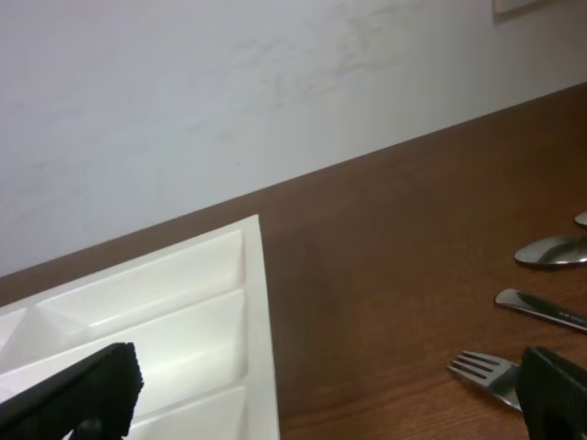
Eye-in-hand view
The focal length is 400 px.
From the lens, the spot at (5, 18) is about 51 cm away.
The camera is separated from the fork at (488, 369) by 25 cm.
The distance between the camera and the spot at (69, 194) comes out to 63 cm.
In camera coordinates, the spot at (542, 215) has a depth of 36 cm.
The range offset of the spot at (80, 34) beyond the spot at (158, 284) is 7 cm.
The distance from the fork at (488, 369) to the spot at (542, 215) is 19 cm.
